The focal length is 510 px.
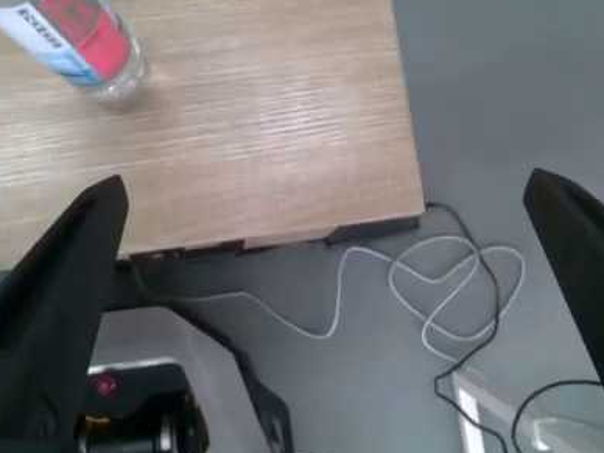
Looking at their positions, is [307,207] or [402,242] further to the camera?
[402,242]

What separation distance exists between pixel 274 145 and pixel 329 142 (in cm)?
4.2

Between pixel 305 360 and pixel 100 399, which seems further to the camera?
pixel 305 360

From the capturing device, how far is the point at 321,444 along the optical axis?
1133 millimetres

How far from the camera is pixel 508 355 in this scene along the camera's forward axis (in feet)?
3.82

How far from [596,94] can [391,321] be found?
716 millimetres

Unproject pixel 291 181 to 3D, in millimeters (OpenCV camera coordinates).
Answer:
(-8, -35, 388)

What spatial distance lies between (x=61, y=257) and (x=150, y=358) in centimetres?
84.4

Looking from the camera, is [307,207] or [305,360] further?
[305,360]

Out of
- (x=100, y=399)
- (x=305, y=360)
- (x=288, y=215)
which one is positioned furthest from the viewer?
(x=305, y=360)

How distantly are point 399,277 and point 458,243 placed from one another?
0.517 feet

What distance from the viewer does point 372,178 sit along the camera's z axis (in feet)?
1.28

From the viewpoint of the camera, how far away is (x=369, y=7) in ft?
1.31

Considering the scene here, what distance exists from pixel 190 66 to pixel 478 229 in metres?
0.94

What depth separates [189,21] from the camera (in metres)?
0.39

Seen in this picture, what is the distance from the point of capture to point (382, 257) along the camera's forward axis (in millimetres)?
1169

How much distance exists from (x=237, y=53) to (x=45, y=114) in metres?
0.15

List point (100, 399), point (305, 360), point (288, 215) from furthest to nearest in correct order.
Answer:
point (305, 360)
point (100, 399)
point (288, 215)

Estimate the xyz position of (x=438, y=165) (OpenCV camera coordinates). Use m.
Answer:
(0.314, -0.141, 1.186)

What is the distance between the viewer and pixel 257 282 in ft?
3.77

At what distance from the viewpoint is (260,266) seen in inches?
45.31

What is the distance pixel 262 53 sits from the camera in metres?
0.39

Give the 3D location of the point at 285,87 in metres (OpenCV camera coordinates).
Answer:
(-0.013, -0.108, 0.392)
